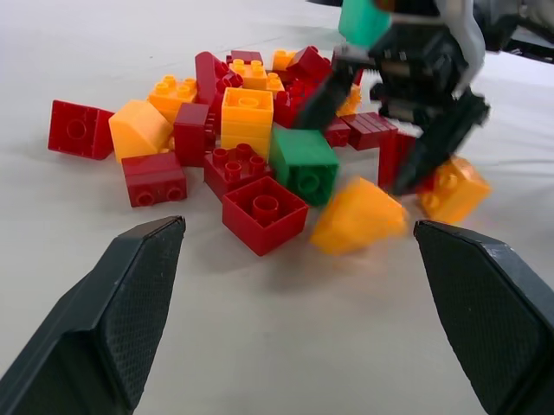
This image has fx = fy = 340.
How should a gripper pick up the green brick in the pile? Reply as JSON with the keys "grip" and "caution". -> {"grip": "close the jaws on two opposite flat sides", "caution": "avoid knocking the bricks packed around it"}
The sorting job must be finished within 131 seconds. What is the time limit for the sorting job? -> 131 seconds
Which of the point at column 319, row 322 and the point at column 472, row 55 is at the greater distance from the camera? -> the point at column 472, row 55
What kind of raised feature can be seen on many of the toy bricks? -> Many of the bricks have round raised studs on one face.
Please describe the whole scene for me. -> A pile of red, yellow-orange and green toy bricks sits on a pale surface. A dark mechanical hand reaches in from the upper right, and two black gripper fingers frame the view from below.
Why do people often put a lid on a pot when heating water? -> A lid keeps heat and steam in, so the water boils sooner.
Range to the point at column 383, row 219 in cm? -> about 15.9 centimetres
Compare the depth of the point at column 82, row 290 and the green block near column 305, row 165; which is closer to the camera? -> the point at column 82, row 290
how much further back is the point at column 39, row 164 compared to the point at column 119, row 303
[cm] -> about 13.5 centimetres
